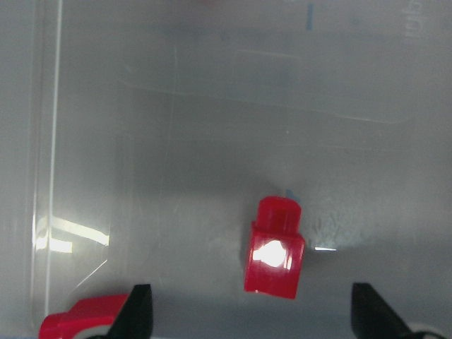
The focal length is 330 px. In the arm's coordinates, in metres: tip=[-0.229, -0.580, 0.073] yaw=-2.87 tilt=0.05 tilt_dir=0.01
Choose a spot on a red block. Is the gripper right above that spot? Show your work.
Red block: pixel (277, 244)
Spot straight below the gripper: (251, 261)
Gap right in the picture ~ 0.016 m
Gap up in the picture ~ 0.011 m
Picture right, in the arm's axes = (cos(yaw), sin(yaw)) = (cos(-2.87), sin(-2.87)) = (-0.963, -0.268)
Picture up, in the arm's axes = (-sin(yaw), cos(yaw)) = (0.268, -0.963)
Move = gap right * picture right + gap up * picture up = 0.016 * (-0.963, -0.268) + 0.011 * (0.268, -0.963) = (-0.012, -0.015) m
Goal = tip + move = (-0.229, -0.580) + (-0.012, -0.015) = (-0.241, -0.595) m
Distance to move = sqrt((-0.012)**2 + (-0.015)**2) = 0.019 m
Lined up (within 0.02 m)? 0.019 < 0.02, so yes
